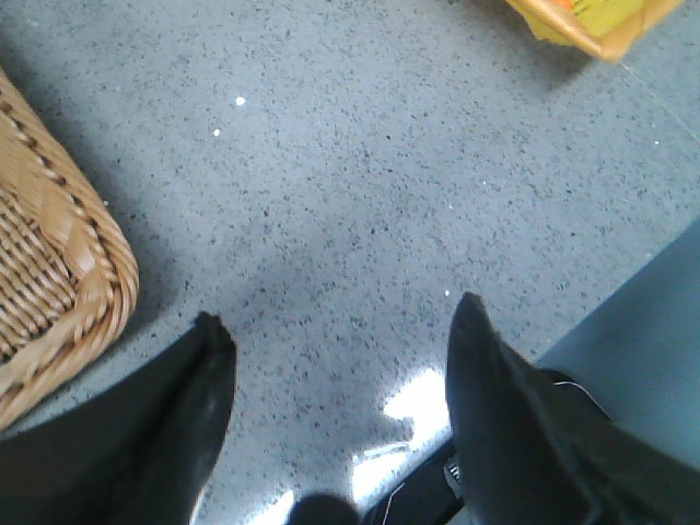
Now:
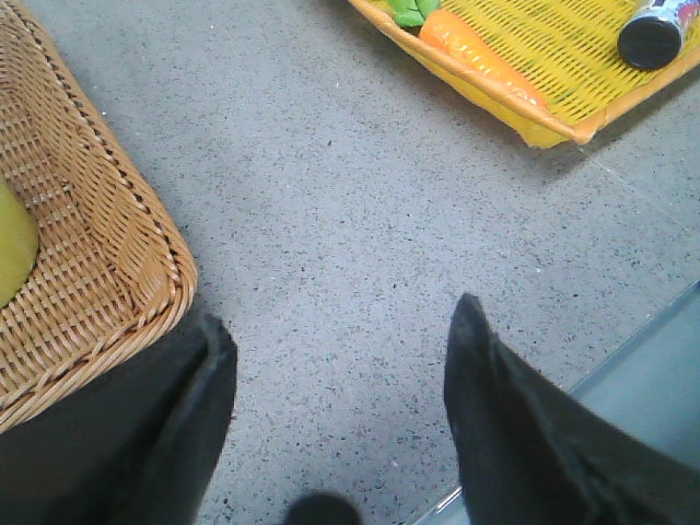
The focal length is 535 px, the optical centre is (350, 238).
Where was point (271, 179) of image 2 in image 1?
[218, 90]
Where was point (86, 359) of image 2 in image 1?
[21, 383]
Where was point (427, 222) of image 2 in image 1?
[410, 146]
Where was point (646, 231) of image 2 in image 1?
[660, 150]
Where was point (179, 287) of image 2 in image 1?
[117, 286]
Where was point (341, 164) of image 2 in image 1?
[305, 65]
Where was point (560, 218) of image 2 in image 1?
[565, 135]
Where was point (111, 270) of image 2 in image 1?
[35, 229]
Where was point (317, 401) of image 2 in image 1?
[292, 370]
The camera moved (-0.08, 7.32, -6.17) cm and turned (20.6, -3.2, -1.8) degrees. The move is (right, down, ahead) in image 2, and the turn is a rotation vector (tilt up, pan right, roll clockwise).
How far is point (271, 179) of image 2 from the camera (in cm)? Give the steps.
Same point in image 1: (218, 90)
Lens distortion: small
Corrected for the turn = (218, 90) rotated by (-20.6, 3.2, 1.8) degrees = (255, 283)
Disparity in y = 283 - 179 = 104 px
Pixels from centre = 283 - 238 = 45 px
Depth = (focal length * move down - pixels from centre * move ahead) / disparity = (535 * 7.32 - 45 * (-6.17)) / 104 = (3916.2 - (-277.65)) / 104 = 4193.85 / 104 = 40.3 cm
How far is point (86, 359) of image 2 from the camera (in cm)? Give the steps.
Same point in image 1: (21, 383)
Lens distortion: small
Corrected for the turn = (21, 383) rotated by (-20.6, 3.2, 1.8) degrees = (-1, 600)
Disparity in y = 600 - 359 = 241 px
Pixels from centre = 600 - 238 = 362 px
Depth = (focal length * move down - pixels from centre * move ahead) / disparity = (535 * 7.32 - 362 * (-6.17)) / 241 = (3916.2 - (-2233.54)) / 241 = 6149.74 / 241 = 25.5 cm
